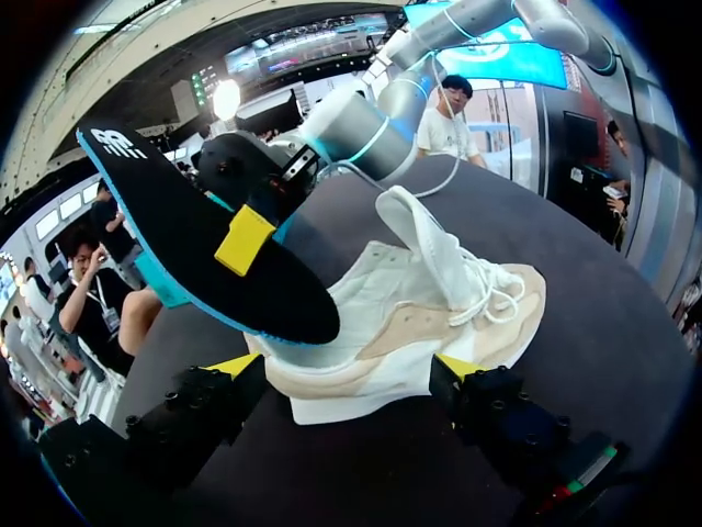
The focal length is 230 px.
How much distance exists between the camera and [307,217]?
590 millimetres

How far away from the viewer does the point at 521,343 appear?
15.6cm

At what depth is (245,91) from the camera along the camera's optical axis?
14.929 feet

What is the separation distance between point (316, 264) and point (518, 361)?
338 millimetres

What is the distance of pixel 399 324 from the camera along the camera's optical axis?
0.13 metres

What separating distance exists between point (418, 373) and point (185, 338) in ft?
1.25

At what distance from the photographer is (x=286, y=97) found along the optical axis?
4.80 m

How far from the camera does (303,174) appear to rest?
0.19m

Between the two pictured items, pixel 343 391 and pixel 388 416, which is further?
pixel 388 416

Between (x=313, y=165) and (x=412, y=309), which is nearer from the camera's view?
(x=412, y=309)

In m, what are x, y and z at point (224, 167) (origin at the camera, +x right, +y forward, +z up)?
(-0.117, 0.181, 0.095)

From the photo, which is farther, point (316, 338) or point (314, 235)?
point (314, 235)

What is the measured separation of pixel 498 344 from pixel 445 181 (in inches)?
21.20

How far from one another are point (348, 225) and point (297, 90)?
6585 mm

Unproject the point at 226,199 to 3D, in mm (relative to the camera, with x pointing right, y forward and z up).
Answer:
(-119, 197, 68)

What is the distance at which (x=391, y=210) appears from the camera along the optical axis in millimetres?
147

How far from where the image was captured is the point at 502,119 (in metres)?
2.30

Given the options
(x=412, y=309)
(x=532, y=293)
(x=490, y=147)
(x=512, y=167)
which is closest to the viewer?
(x=412, y=309)

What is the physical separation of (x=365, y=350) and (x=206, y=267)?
102 millimetres

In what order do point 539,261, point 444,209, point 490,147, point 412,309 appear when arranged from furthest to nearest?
point 490,147, point 444,209, point 539,261, point 412,309

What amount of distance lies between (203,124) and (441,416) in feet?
23.98

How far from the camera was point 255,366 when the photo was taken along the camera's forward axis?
3.72 inches

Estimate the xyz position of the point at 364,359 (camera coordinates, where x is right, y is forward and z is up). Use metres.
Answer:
(0.010, 0.134, -0.055)
